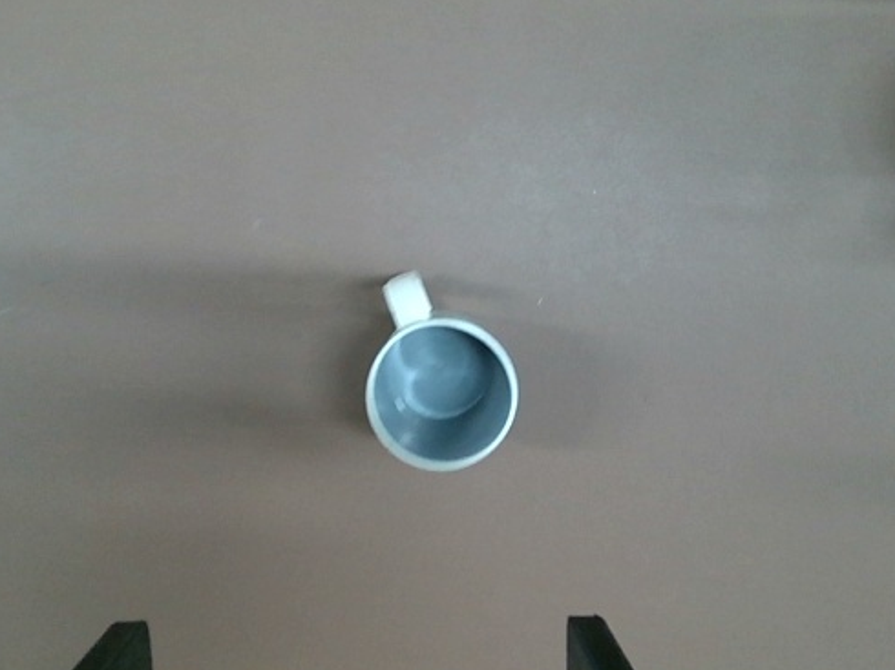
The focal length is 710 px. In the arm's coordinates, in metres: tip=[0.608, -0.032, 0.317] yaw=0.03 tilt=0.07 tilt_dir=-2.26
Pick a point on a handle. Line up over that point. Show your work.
Handle: at (406, 294)
Going straight down, the gripper lands at: (409, 382)
Error right in the image: about 0.000 m
Error up in the image: about 0.059 m
Image right, in the arm's axes = (cos(yaw), sin(yaw)) = (cos(0.03), sin(0.03)) = (1.000, 0.030)
Image up, in the arm's axes = (-sin(yaw), cos(yaw)) = (-0.030, 1.000)
Move = error right * image right + error up * image up = 0.000 * (1.000, 0.030) + 0.059 * (-0.030, 1.000) = (-0.002, 0.059) m
New position = tip + move = (0.608, -0.032) + (-0.002, 0.059) = (0.606, 0.027) m
Length of the move = sqrt((-0.002)^2 + 0.059^2) = 0.059 m
Already lined up (within 0.02 m)? 0.059 >= 0.02, so no
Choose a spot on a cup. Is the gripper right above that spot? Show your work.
Cup: at (442, 378)
Going straight down, the gripper lands at: (409, 382)
Error right in the image: about 0.022 m
Error up in the image: about 0.003 m
Image right, in the arm's axes = (cos(yaw), sin(yaw)) = (cos(0.03), sin(0.03)) = (1.000, 0.030)
Image up, in the arm's axes = (-sin(yaw), cos(yaw)) = (-0.030, 1.000)
Move = error right * image right + error up * image up = 0.022 * (1.000, 0.030) + 0.003 * (-0.030, 1.000) = (0.022, 0.004) m
New position = tip + move = (0.608, -0.032) + (0.022, 0.004) = (0.630, -0.028) m
Length of the move = sqrt(0.022^2 + 0.004^2) = 0.022 m
Lined up (within 0.02 m)? 0.022 >= 0.02, so no
